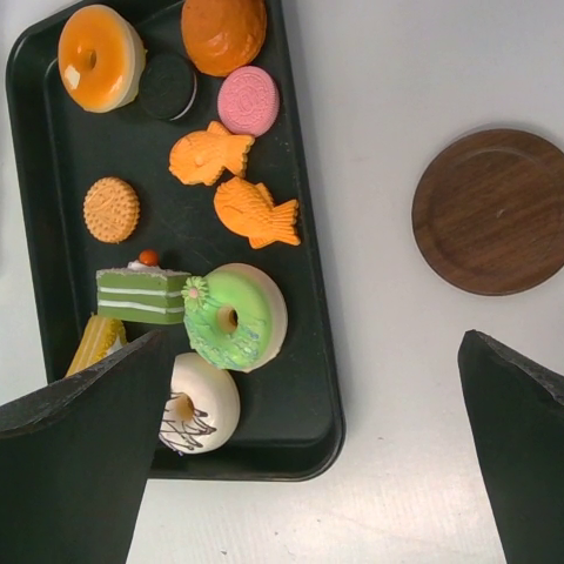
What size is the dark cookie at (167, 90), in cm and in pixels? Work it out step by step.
Real size: about 4.5 cm
Edge pixels: (162, 120), (174, 54)
Size in the image = sqrt((174 - 162)^2 + (120 - 54)^2) = 67 px
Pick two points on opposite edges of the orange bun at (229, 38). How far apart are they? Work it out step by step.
Real size: about 5.5 cm
Edge pixels: (182, 38), (266, 38)
Size in the image = 266 - 182 = 84 px
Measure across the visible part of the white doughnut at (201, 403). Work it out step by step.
Real size: about 5.9 cm
Edge pixels: (194, 453), (211, 366)
Size in the image = sqrt((211 - 194)^2 + (453 - 366)^2) = 89 px
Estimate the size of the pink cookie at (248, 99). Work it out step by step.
Real size: about 4.3 cm
Edge pixels: (248, 66), (248, 134)
Size in the image = 134 - 66 = 68 px
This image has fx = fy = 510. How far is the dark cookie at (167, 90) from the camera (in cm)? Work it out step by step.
Distance from the camera = focal length * real size / size in the image = 510 * 4.5 / 67 = 34.3 cm
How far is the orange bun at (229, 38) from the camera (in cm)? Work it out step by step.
Distance from the camera = focal length * real size / size in the image = 510 * 5.5 / 84 = 33.4 cm
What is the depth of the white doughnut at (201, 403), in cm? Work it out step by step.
Distance from the camera = focal length * real size / size in the image = 510 * 5.9 / 89 = 33.8 cm
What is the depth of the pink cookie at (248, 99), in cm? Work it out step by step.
Distance from the camera = focal length * real size / size in the image = 510 * 4.3 / 68 = 32.2 cm
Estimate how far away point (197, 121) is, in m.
0.351
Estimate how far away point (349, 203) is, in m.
0.311
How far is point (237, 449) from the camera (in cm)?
35.0
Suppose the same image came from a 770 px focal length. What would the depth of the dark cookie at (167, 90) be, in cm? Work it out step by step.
Distance from the camera = focal length * real size / size in the image = 770 * 4.5 / 67 = 51.7 cm
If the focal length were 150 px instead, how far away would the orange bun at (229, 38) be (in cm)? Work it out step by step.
Distance from the camera = focal length * real size / size in the image = 150 * 5.5 / 84 = 9.8 cm
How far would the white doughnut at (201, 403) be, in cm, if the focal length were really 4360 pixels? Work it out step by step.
Distance from the camera = focal length * real size / size in the image = 4360 * 5.9 / 89 = 289.0 cm
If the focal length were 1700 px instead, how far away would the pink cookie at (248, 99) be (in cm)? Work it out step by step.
Distance from the camera = focal length * real size / size in the image = 1700 * 4.3 / 68 = 107.5 cm
